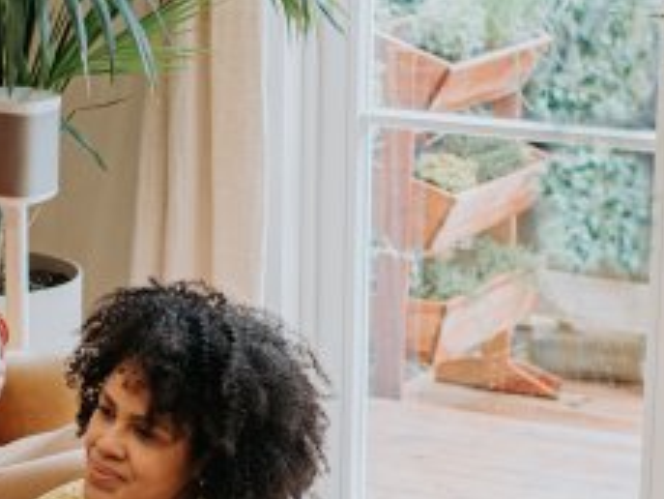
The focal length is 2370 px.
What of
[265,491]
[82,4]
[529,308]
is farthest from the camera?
[529,308]

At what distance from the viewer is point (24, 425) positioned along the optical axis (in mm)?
3415

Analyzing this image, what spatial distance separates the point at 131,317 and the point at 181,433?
14cm

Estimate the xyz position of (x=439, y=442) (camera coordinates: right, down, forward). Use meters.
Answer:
(0.20, 0.35, 4.37)

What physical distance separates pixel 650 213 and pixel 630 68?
9.7 inches

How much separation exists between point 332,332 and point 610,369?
513 millimetres

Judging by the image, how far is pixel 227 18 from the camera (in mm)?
4044

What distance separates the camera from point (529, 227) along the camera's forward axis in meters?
4.19

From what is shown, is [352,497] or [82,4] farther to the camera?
[352,497]

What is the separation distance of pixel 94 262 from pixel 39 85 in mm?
765

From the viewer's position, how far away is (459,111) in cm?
419

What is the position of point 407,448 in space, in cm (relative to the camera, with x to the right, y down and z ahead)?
(14, 37, 440)

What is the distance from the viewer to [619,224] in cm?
411

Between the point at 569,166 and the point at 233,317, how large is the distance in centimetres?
170

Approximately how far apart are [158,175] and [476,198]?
1.84ft

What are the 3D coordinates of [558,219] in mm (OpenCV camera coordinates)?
(387, -51, 4160)

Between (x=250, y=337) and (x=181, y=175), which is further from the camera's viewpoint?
(x=181, y=175)

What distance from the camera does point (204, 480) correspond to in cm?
249

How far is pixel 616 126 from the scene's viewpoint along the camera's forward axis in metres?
4.07

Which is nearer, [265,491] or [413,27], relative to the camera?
[265,491]

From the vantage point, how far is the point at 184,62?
4.09 metres

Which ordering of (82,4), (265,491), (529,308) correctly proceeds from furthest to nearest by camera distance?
(529,308), (82,4), (265,491)

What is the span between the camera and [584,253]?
164 inches
